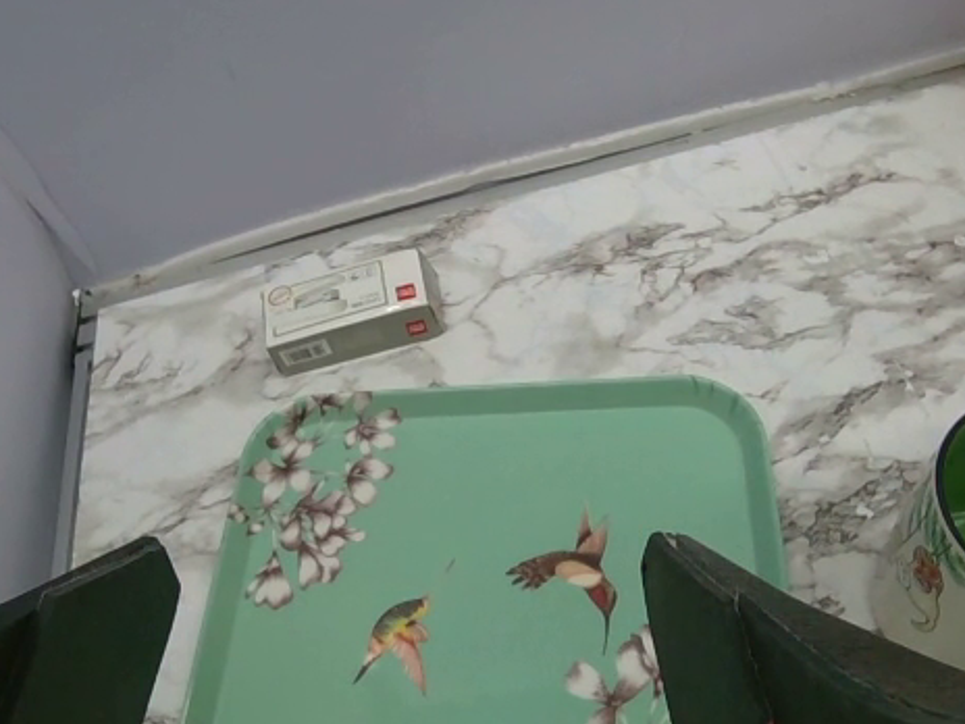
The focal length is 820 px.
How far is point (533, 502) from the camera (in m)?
0.46
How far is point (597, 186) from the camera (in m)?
0.59
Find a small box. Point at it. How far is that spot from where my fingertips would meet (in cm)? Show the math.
Where the fingertips would meet: pixel (406, 553), depth ≈ 14.9 cm
Small box: pixel (362, 311), depth ≈ 52.5 cm
Forward = object depth − fingertip depth = 52.5 − 14.9 = 37.6 cm
Right of the fingertips ≈ -4.6 cm
Down from the fingertips ≈ -10.9 cm
Straight-line distance = √(forward² + right² + down²) = √(37.6² + (-4.6)² + (-10.9)²) = 39.4 cm
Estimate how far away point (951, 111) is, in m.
0.56
